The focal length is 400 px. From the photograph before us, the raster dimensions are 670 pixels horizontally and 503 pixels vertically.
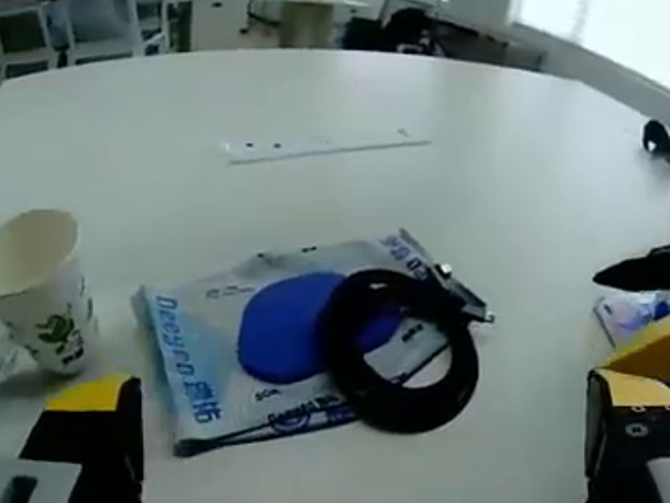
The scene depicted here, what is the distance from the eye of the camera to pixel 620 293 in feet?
1.05

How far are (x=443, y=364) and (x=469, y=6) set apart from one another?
3265mm

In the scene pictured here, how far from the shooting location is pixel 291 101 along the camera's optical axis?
60.1cm

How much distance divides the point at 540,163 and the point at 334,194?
14.89 inches

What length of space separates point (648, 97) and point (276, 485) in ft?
8.48

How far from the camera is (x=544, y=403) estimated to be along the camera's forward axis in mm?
226

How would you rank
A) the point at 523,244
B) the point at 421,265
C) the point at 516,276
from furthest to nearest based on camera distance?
the point at 523,244 > the point at 516,276 > the point at 421,265

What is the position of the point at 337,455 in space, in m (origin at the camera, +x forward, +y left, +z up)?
(0.193, -0.001, -0.110)

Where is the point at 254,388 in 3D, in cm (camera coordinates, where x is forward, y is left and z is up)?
(21.2, 4.6, -7.8)

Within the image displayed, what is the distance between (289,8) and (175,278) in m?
3.90

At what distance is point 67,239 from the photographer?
17.9 cm

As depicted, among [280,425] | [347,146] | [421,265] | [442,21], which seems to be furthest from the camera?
[442,21]

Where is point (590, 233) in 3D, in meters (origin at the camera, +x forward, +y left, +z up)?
(0.409, -0.312, 0.015)

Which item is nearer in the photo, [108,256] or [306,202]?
[108,256]

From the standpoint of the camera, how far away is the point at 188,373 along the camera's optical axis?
0.21 metres

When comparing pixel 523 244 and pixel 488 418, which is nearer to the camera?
pixel 488 418

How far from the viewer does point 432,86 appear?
81.3cm

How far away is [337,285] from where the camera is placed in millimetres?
254

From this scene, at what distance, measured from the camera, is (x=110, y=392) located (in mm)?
88

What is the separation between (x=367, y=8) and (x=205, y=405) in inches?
133.08

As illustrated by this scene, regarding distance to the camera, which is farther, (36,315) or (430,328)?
(430,328)

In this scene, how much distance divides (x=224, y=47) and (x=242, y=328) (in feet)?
10.11

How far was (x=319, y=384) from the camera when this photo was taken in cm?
22.2
